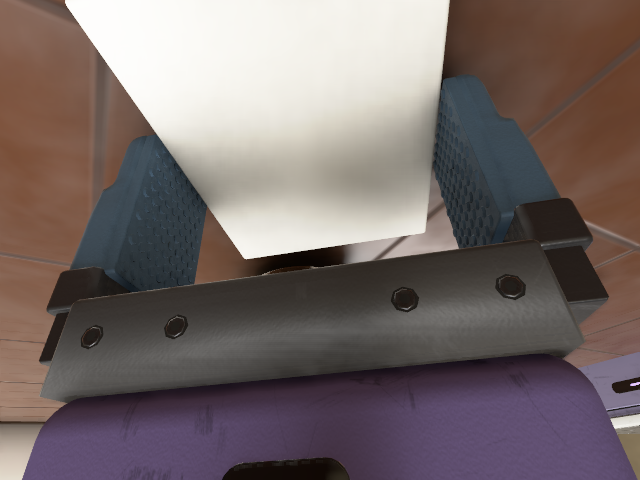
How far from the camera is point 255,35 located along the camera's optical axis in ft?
0.300

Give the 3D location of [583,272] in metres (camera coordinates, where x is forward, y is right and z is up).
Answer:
(0.067, 0.049, -0.006)

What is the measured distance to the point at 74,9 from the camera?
3.32 inches

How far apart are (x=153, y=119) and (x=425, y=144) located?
89 millimetres

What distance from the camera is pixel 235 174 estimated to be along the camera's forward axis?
13.1 centimetres

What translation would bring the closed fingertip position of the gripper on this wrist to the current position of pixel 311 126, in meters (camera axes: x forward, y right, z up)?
(-0.012, 0.002, 0.005)

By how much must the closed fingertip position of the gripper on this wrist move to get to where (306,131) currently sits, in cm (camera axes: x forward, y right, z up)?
(-1.0, 0.1, 0.4)

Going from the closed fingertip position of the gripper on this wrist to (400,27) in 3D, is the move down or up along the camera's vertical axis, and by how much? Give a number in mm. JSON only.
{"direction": "up", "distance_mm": 23}

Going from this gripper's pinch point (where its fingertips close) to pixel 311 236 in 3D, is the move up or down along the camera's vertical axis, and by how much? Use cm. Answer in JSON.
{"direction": "down", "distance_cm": 3.0}

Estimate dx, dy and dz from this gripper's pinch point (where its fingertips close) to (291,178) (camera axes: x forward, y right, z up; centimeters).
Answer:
(0.7, -0.6, -0.8)

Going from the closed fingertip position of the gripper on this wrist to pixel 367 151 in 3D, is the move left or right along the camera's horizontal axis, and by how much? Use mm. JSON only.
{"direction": "right", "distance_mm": 22}

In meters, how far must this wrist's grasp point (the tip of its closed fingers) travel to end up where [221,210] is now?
0.045

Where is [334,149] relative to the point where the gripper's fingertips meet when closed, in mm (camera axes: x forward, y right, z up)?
(-3, 10, 0)

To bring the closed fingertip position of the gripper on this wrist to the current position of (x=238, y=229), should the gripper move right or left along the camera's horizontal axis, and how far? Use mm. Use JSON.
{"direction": "left", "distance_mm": 31}

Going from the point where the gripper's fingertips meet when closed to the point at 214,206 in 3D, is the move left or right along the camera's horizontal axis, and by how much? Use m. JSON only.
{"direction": "left", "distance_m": 0.038}

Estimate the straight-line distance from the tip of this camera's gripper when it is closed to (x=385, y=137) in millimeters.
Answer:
28

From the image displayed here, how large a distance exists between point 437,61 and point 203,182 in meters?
0.088

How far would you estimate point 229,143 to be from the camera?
4.70 inches

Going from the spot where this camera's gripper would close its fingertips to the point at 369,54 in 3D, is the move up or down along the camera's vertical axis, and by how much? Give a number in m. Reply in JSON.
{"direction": "up", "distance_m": 0.019}

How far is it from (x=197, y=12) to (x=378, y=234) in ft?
0.369
